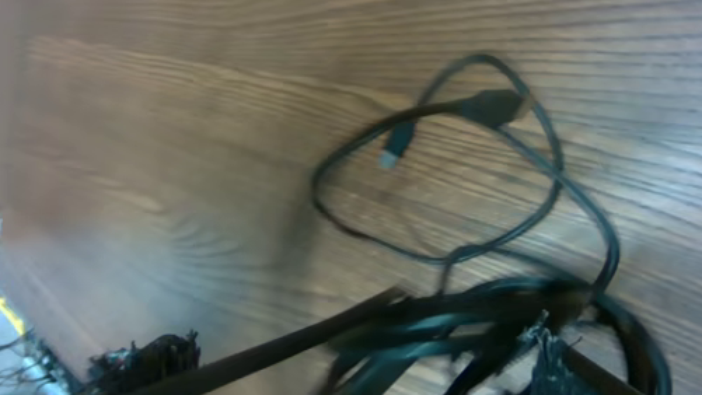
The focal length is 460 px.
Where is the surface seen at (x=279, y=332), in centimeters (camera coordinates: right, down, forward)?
(-6.2, 11.8, 40.0)

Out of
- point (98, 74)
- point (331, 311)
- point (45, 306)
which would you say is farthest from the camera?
point (45, 306)

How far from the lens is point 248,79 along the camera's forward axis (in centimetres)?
44.0

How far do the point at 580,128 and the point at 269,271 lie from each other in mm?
277

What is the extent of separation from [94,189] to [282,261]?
13.59 inches

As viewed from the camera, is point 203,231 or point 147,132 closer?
point 203,231

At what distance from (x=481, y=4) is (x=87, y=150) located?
54.8cm

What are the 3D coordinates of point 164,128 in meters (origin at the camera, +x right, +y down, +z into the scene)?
(-0.209, -0.078, 0.517)

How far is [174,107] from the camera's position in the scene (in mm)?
508

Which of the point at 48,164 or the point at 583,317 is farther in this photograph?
the point at 48,164

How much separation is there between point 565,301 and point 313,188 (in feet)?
0.697

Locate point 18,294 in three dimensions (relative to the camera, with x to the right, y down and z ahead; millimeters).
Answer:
(-518, 152, 726)

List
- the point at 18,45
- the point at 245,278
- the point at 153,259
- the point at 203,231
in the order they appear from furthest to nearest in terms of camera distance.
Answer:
the point at 18,45, the point at 153,259, the point at 203,231, the point at 245,278

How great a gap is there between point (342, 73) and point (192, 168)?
0.206 meters

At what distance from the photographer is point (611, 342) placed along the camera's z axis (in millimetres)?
253

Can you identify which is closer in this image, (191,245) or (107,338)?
(191,245)

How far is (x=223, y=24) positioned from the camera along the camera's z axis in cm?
46.7

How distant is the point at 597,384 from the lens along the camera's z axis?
71 mm

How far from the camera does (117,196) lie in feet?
1.868

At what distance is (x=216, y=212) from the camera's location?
1.500 ft

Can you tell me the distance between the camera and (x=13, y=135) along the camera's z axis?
77.4 cm

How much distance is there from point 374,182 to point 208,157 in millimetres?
204

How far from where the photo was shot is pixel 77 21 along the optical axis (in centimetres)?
65.9
